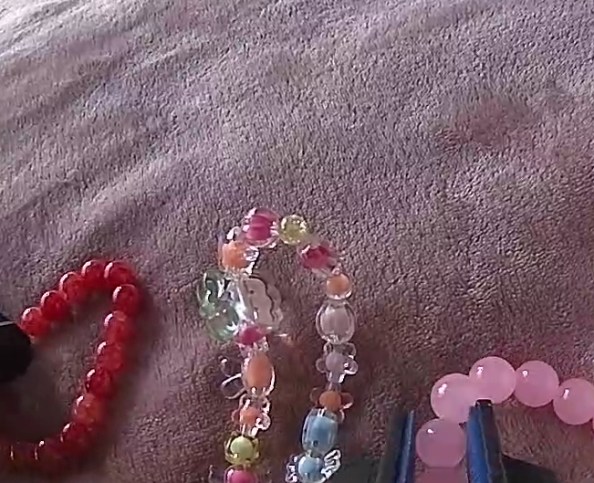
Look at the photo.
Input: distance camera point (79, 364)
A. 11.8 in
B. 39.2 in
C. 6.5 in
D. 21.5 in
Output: C.
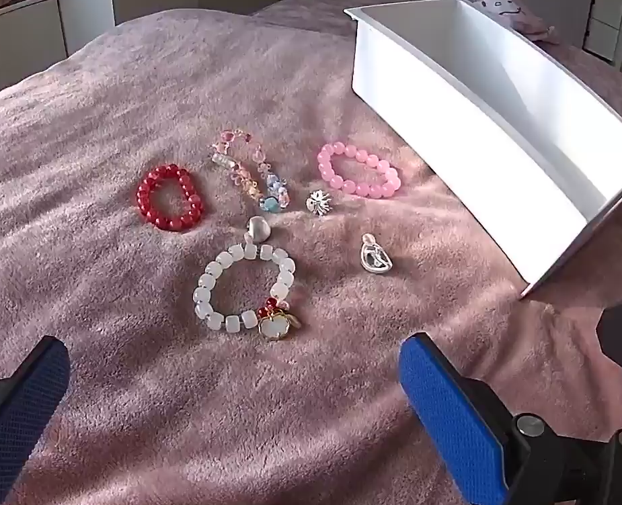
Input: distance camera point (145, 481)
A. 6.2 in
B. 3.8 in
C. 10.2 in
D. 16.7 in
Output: A.
